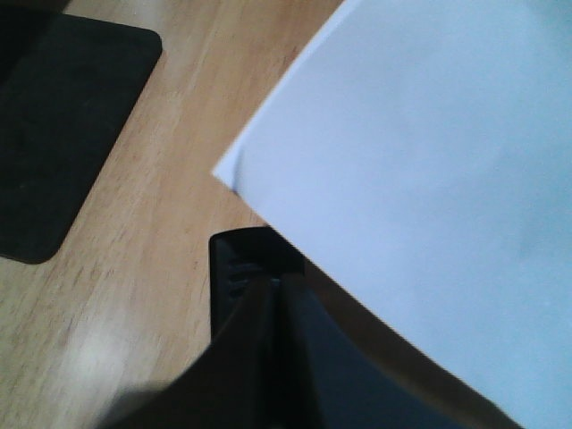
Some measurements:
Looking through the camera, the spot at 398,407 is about 6.2 centimetres away.
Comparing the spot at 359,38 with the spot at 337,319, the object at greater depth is the spot at 337,319.
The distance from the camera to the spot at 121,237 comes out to 23.8 centimetres.
